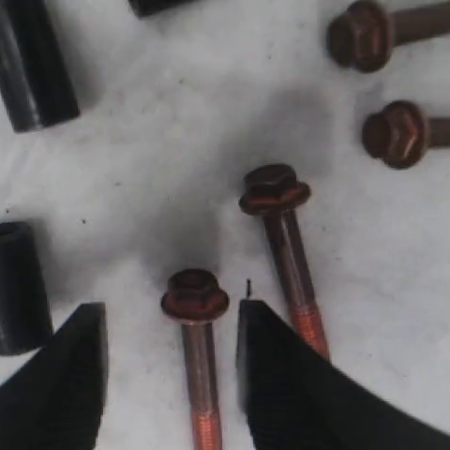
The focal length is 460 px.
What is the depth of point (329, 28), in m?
0.129
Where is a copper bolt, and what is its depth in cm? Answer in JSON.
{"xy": [364, 37], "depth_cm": 12.0}
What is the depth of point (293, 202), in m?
0.126
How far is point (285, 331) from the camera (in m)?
0.097
